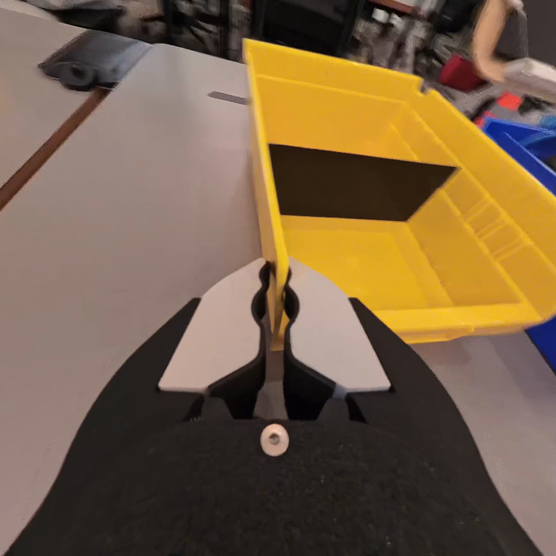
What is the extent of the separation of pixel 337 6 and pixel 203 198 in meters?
1.637

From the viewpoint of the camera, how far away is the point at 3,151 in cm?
23.8

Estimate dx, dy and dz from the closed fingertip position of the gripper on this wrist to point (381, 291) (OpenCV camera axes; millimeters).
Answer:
(101, 23, 82)

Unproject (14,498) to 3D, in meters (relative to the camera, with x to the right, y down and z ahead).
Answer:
(-0.128, 0.107, 0.113)

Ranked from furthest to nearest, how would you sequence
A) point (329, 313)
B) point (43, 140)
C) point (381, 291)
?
1. point (43, 140)
2. point (381, 291)
3. point (329, 313)

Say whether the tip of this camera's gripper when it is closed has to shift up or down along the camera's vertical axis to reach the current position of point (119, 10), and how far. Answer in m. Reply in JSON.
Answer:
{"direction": "up", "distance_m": 0.772}

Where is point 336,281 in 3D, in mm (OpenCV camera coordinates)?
(55, 3, 220)

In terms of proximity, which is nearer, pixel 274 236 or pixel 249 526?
pixel 249 526

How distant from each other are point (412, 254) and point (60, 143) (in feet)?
1.351

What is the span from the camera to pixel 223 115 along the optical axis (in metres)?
0.350

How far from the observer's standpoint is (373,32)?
2541 mm

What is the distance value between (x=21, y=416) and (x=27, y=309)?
69 mm

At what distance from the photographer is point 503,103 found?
1.483m

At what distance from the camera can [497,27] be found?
0.307 metres

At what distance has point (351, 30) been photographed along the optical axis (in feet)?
4.093

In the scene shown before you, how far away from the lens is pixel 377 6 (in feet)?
5.070

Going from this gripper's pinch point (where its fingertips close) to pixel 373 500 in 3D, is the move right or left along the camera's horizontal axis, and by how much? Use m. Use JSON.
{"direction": "right", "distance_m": 0.018}

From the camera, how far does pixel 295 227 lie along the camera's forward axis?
0.812 ft

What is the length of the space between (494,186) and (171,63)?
522 millimetres

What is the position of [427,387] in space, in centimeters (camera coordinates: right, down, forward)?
(4.0, 3.0, 6.3)

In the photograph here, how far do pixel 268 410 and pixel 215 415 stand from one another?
0.113 m

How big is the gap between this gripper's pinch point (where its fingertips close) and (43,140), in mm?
316

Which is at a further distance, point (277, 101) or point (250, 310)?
point (277, 101)

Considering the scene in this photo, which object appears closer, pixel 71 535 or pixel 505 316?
pixel 71 535

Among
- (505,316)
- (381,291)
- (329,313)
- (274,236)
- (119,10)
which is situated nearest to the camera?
(329,313)

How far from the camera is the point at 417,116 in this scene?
0.274 metres

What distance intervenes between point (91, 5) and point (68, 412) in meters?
1.012
